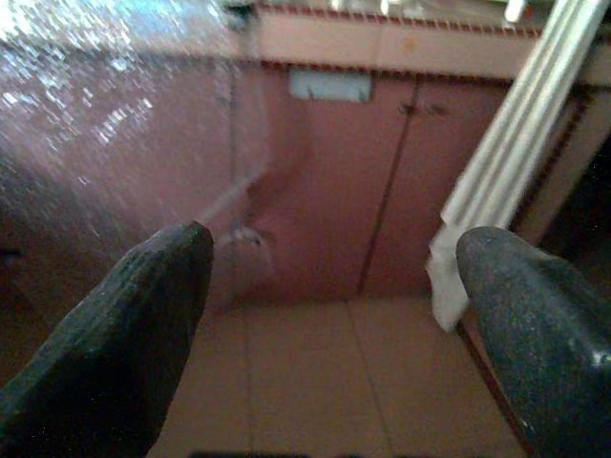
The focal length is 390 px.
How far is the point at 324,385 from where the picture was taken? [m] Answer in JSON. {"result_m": 0.906}
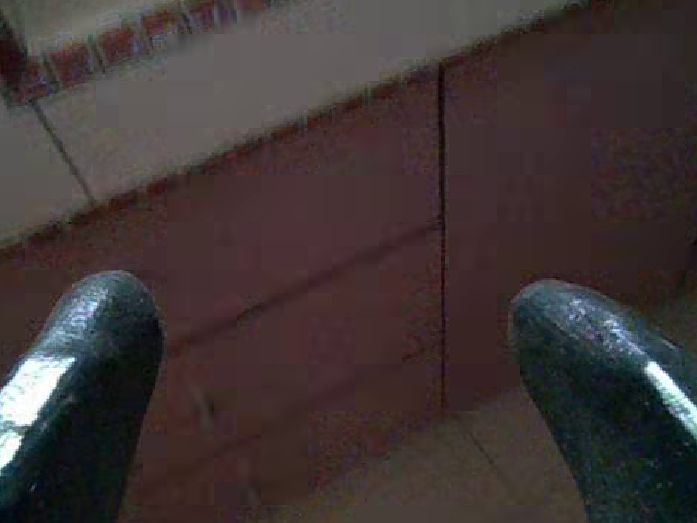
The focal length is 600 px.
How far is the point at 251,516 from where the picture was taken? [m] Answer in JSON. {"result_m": 0.744}
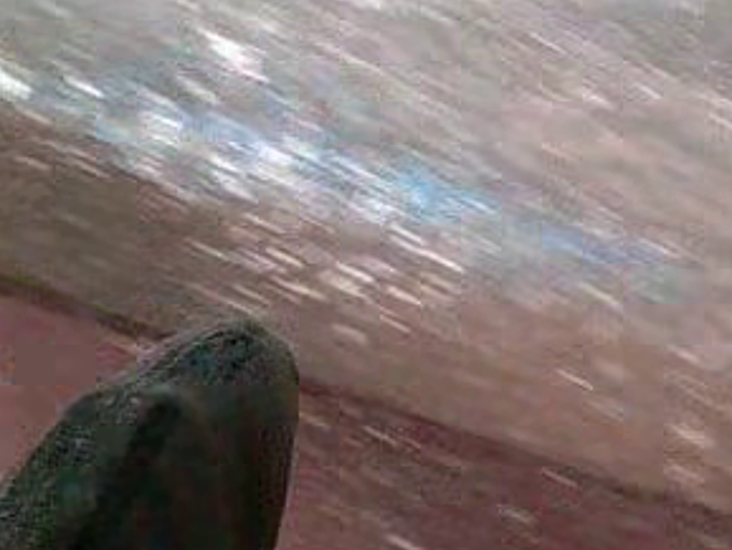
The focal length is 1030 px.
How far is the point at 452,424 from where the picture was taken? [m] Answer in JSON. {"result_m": 0.266}
